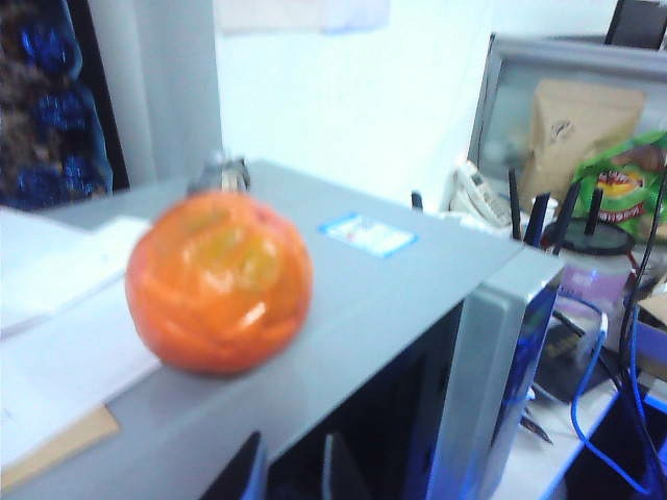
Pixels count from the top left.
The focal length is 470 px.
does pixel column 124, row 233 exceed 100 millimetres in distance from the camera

yes

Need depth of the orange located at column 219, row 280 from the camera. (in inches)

roughly 6.8 inches

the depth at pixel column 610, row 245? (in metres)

roughly 0.754 metres

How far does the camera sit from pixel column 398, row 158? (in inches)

roughly 32.6 inches

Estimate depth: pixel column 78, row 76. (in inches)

roughly 19.7 inches

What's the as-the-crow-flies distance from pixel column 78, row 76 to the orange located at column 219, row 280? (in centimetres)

roughly 44.6 centimetres

